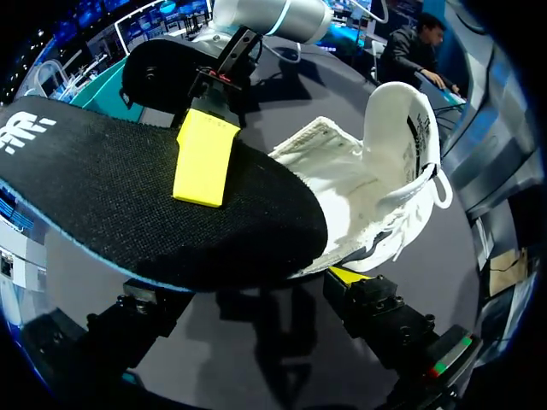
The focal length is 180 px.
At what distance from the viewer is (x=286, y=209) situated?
0.094 m

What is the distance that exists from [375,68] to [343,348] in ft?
5.831

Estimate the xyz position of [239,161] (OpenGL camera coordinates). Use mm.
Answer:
(-15, 22, -92)

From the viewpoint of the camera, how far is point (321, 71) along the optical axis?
368mm

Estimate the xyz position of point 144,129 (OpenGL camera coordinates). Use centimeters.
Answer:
(-5.8, 3.5, -6.5)

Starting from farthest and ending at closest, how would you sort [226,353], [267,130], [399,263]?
[267,130] → [399,263] → [226,353]

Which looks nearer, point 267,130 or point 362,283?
point 362,283

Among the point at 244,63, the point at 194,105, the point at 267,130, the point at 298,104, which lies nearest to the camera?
the point at 194,105

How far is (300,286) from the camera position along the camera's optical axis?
17.2 centimetres

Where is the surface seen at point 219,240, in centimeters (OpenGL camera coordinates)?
(-1.8, -1.3, -6.5)

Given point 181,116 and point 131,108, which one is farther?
point 131,108

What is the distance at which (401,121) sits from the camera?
0.071 metres

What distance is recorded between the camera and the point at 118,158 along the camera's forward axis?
52 millimetres

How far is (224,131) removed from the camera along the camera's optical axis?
0.244ft

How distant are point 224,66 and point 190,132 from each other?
72mm

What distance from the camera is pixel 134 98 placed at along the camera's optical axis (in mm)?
103

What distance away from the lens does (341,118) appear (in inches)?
10.93

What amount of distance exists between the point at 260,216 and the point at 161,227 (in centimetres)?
4.3

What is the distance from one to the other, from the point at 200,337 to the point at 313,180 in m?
0.200

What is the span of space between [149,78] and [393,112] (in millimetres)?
169

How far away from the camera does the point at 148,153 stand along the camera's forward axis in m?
0.062

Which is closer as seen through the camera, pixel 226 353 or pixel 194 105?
pixel 194 105

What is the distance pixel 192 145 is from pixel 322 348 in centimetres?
21.1
